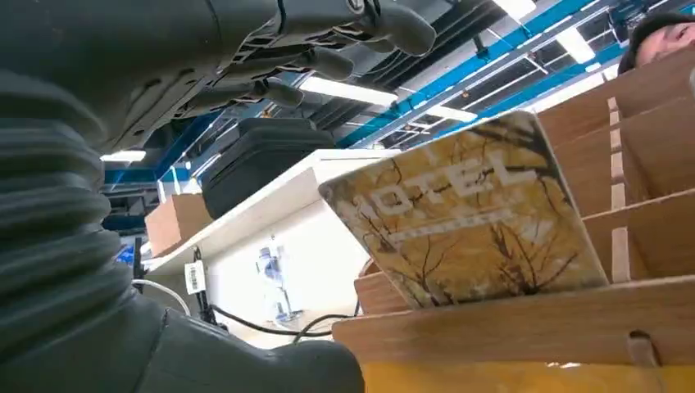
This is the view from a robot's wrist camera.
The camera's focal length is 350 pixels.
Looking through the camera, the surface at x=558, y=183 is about 66 millimetres away.
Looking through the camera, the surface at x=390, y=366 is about 120 millimetres away.
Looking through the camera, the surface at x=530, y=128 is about 61 millimetres away.
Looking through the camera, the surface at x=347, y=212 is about 95 millimetres away.
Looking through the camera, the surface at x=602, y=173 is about 151 millimetres away.
